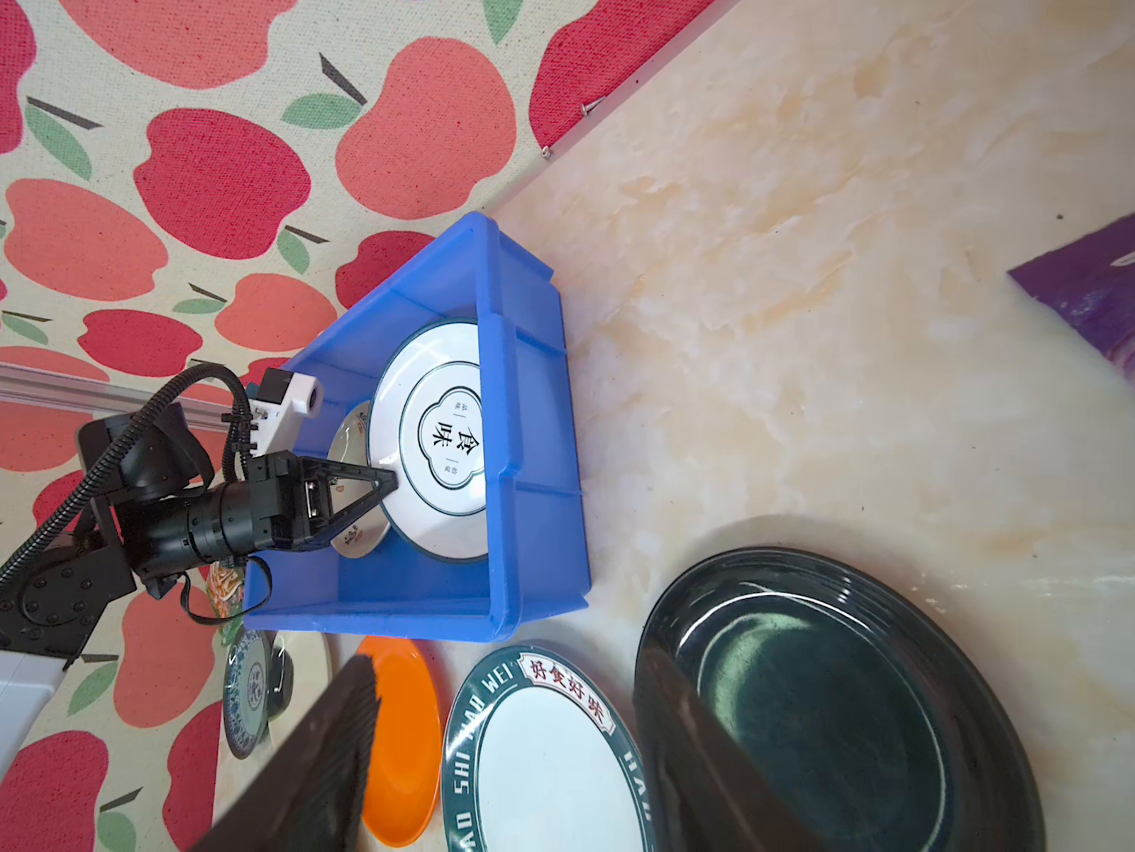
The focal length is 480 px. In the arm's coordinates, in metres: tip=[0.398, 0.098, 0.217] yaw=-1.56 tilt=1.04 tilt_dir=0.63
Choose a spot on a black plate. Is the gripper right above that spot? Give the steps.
Black plate: pixel (848, 696)
Going straight down, the gripper lands at: (785, 616)
Gap right in the picture ≈ 0.019 m
Gap up in the picture ≈ -0.030 m
Picture right, in the arm's axes = (cos(yaw), sin(yaw)) = (cos(-1.56), sin(-1.56)) = (0.011, -1.000)
Picture up, in the arm's axes = (-sin(yaw), cos(yaw)) = (1.000, 0.011)
Move = gap right · picture right + gap up · picture up = 0.019 · (0.011, -1.000) + (-0.030) · (1.000, 0.011) = (-0.030, -0.019) m
New position = tip + move = (0.398, 0.098) + (-0.030, -0.019) = (0.368, 0.079) m
Distance to move = √((-0.030)² + (-0.019)²) = 0.036 m
Lined up (within 0.02 m)? 0.036 ≥ 0.02, so no
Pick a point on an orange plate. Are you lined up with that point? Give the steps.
Orange plate: pixel (404, 767)
Going straight down, the gripper lands at: (785, 616)
Gap right in the picture ≈ -0.311 m
Gap up in the picture ≈ -0.126 m
Picture right, in the arm's axes = (cos(yaw), sin(yaw)) = (cos(-1.56), sin(-1.56)) = (0.011, -1.000)
Picture up, in the arm's axes = (-sin(yaw), cos(yaw)) = (1.000, 0.011)
Move = gap right · picture right + gap up · picture up = -0.311 · (0.011, -1.000) + (-0.126) · (1.000, 0.011) = (-0.129, 0.310) m
New position = tip + move = (0.398, 0.098) + (-0.129, 0.310) = (0.269, 0.408) m
Distance to move = √((-0.129)² + 0.310²) = 0.336 m
Lined up (within 0.02 m)? 0.336 ≥ 0.02, so no
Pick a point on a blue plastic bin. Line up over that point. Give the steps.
Blue plastic bin: pixel (504, 273)
Going straight down, the gripper lands at: (785, 616)
Gap right in the picture ≈ -0.114 m
Gap up in the picture ≈ 0.194 m
Picture right, in the arm's axes = (cos(yaw), sin(yaw)) = (cos(-1.56), sin(-1.56)) = (0.011, -1.000)
Picture up, in the arm's axes = (-sin(yaw), cos(yaw)) = (1.000, 0.011)
Move = gap right · picture right + gap up · picture up = -0.114 · (0.011, -1.000) + 0.194 · (1.000, 0.011) = (0.193, 0.116) m
New position = tip + move = (0.398, 0.098) + (0.193, 0.116) = (0.591, 0.214) m
Distance to move = √(0.193² + 0.116²) = 0.225 m
Lined up before moving (within 0.02 m)? 0.225 ≥ 0.02, so no
